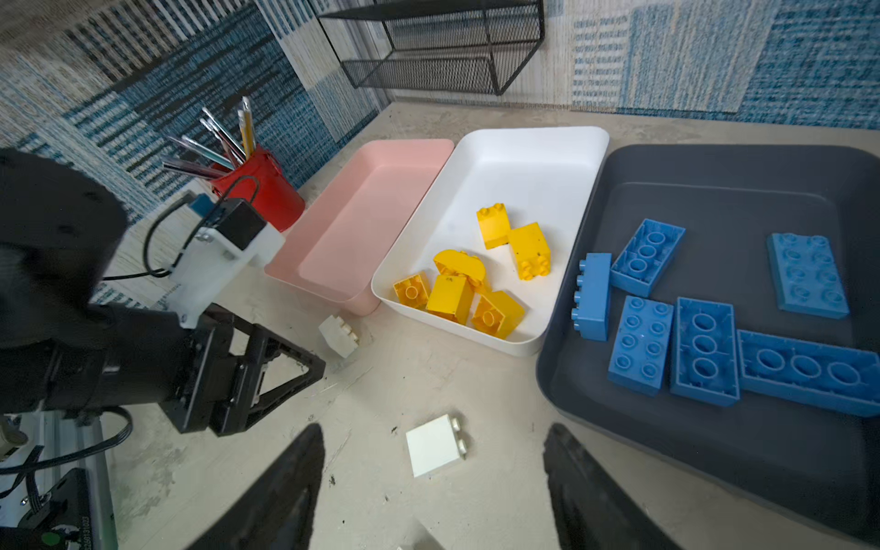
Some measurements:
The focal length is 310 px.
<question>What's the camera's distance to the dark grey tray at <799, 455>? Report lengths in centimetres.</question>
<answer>Roughly 18.5 centimetres from the viewpoint.</answer>
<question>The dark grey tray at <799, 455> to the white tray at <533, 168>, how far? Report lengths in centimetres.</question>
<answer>About 33.3 centimetres.</answer>
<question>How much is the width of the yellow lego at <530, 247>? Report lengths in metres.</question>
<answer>I'd say 0.033 metres.</answer>
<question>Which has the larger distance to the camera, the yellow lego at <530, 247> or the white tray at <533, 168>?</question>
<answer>The white tray is deeper.</answer>
